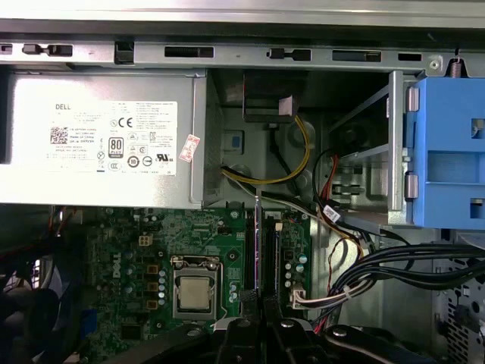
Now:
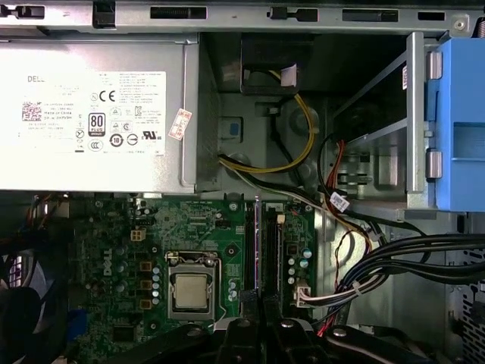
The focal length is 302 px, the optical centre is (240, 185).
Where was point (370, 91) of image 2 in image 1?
[361, 113]
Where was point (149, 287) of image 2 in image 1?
[156, 288]
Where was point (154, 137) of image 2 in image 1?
[167, 159]
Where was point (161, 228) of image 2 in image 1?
[166, 234]
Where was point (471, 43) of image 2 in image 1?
[444, 82]
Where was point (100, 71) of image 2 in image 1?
[119, 101]
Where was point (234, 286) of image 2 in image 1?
[235, 288]
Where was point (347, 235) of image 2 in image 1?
[340, 242]
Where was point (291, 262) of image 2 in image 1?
[288, 267]
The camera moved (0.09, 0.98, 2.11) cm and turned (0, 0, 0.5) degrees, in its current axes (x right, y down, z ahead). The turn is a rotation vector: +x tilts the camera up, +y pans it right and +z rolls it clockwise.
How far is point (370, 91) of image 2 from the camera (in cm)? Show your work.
Same point in image 1: (361, 113)
Lens distortion: small
With the camera's turn undone = (361, 113) rotated by (0, 0, -0.5) degrees = (360, 112)
Shift in y = 112 - 91 = 21 px
Pixels from centre = 112 - 185 = -73 px
Depth = (focal length * move down - pixels from centre * move ahead) / shift = (302 * 0.98 - (-73) * 2.11) / 21 = (295.96 - (-154.03)) / 21 = 449.99 / 21 = 21.4 cm
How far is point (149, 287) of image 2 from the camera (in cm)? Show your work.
Same point in image 1: (156, 288)
Lens distortion: small
With the camera's turn undone = (156, 288) rotated by (0, 0, -0.5) degrees = (157, 289)
Shift in x = 157 - 149 = 8 px, too small to triangulate
Estimated depth ≈ 28.4 cm
